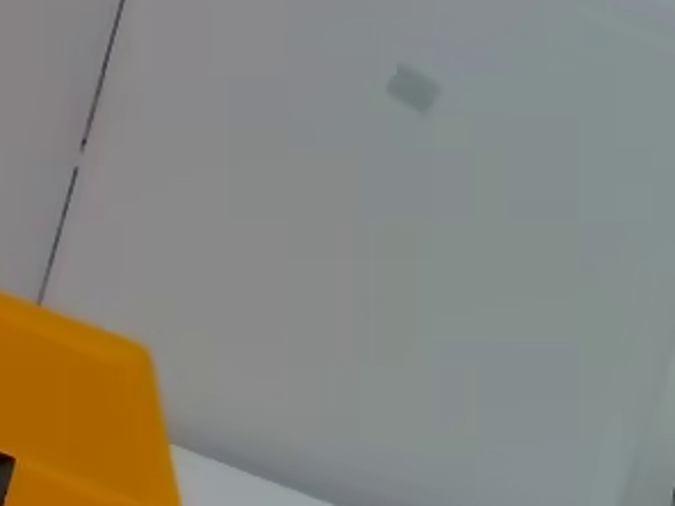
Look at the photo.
Tell me how far into the scene pixel (156, 194) sits, measured from the camera. In inches, please.
Answer: 35.1
Which has the lower depth value, pixel (660, 502) or pixel (35, 92)?
Answer: pixel (35, 92)
From this vantage point, how far off is pixel (359, 101), in inches?
Answer: 34.0
Can you tell how far pixel (201, 400) is from the camera, in inches?
Answer: 35.0
does pixel (176, 274) exceed 50 in in distance from the camera
Answer: No.
Give me the depth of pixel (222, 30). In inches, please.
Answer: 34.7
